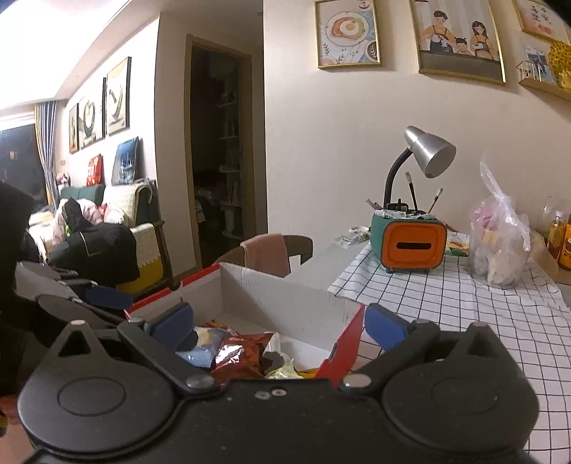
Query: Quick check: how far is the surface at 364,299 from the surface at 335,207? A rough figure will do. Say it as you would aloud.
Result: sixty-eight centimetres
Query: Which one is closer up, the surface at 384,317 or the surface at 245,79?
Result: the surface at 384,317
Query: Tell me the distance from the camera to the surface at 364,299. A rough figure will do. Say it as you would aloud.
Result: fifty-six centimetres
